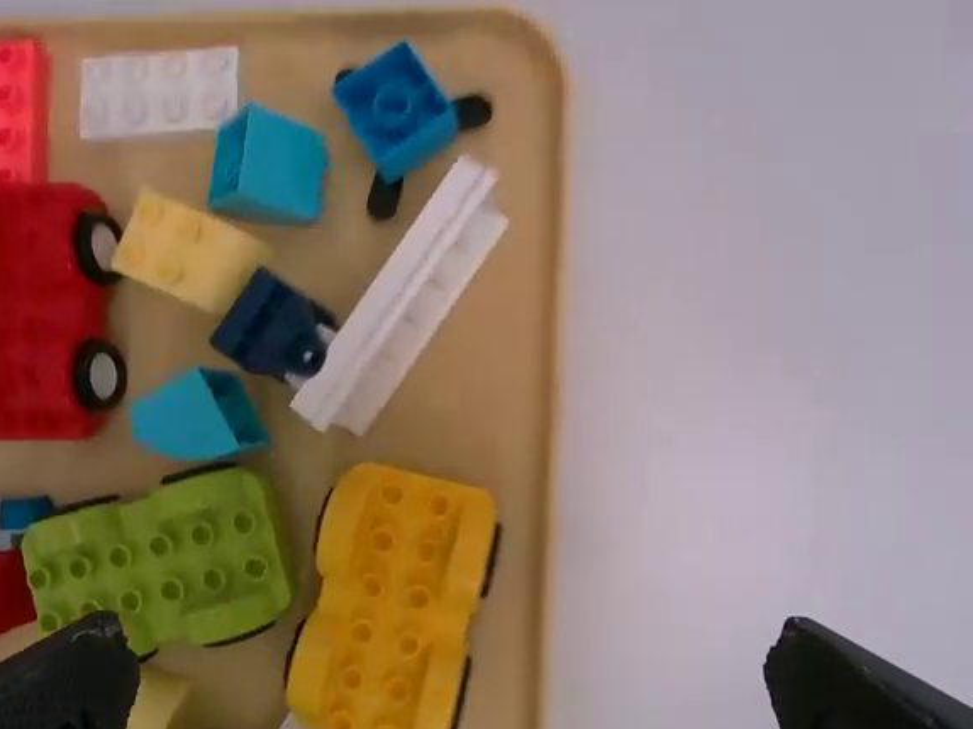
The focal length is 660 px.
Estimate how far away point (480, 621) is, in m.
0.242
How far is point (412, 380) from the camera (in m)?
0.248
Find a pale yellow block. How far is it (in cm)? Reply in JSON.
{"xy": [190, 253], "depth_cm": 23.6}
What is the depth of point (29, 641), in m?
0.263
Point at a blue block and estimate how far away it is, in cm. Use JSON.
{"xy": [399, 105], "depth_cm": 22.6}
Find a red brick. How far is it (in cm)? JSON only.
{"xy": [0, 111], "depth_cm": 25.9}
